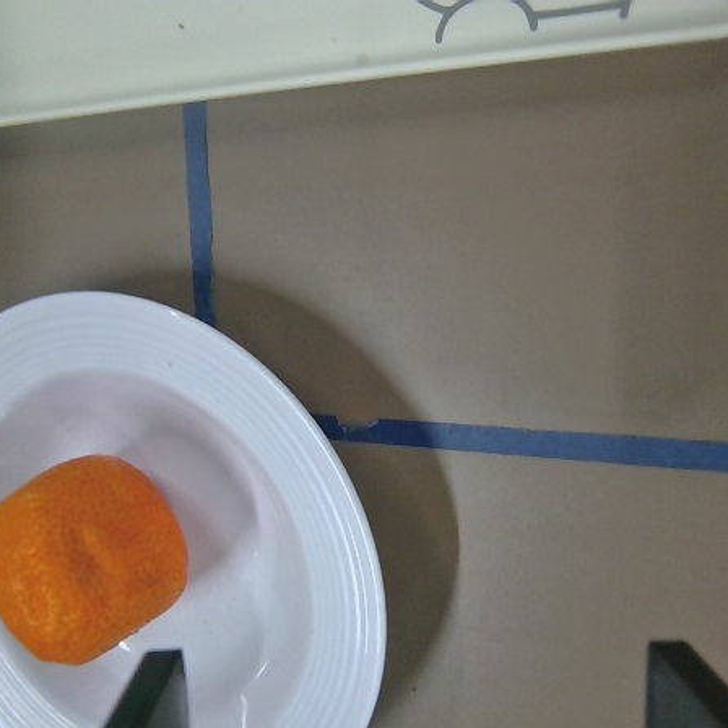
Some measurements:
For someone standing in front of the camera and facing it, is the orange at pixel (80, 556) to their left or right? right
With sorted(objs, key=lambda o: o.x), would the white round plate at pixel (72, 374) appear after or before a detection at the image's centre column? before
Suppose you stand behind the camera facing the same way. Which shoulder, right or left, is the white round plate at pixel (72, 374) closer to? left
